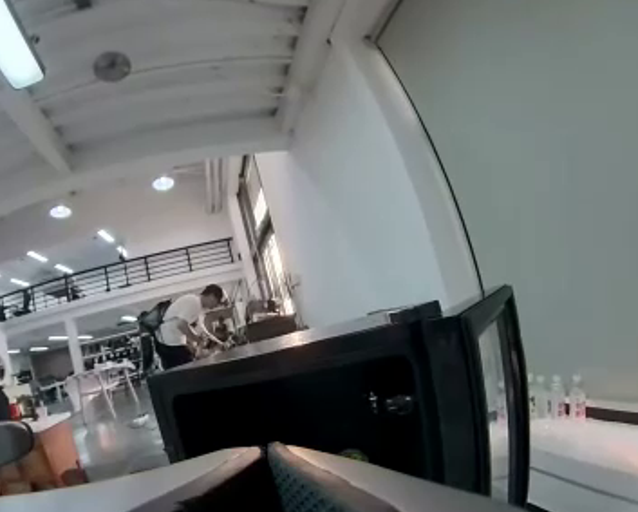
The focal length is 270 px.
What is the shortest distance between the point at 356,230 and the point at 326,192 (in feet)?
1.683

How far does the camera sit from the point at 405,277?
1579mm

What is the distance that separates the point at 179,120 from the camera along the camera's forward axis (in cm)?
227.5

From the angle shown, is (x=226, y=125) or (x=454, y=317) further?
(x=226, y=125)

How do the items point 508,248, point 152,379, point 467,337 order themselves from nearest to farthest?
point 467,337, point 152,379, point 508,248

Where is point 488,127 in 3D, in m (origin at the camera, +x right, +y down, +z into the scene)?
(0.798, -0.616, 1.216)

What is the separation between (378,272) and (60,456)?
2628 mm

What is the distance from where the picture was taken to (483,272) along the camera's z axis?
136.7 cm

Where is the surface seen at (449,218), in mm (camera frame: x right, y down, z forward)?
(674, -209, 1430)

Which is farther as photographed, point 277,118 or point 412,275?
point 277,118

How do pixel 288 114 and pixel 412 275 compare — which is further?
pixel 288 114

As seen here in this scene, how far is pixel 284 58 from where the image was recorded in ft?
6.827

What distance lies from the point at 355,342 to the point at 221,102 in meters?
2.640

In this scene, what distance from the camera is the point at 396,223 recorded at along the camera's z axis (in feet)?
5.198

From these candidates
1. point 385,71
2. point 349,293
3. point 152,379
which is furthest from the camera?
point 349,293

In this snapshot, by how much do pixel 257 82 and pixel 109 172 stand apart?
1531 mm

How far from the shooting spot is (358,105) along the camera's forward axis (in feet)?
5.539

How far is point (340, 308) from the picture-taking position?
2.423 m

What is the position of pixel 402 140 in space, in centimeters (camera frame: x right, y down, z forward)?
(45.4, -62.8, 149.4)

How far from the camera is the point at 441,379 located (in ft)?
0.819

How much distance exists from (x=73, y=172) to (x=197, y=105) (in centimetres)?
126.6

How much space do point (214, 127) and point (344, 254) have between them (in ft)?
5.595

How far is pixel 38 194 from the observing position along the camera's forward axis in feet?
5.804
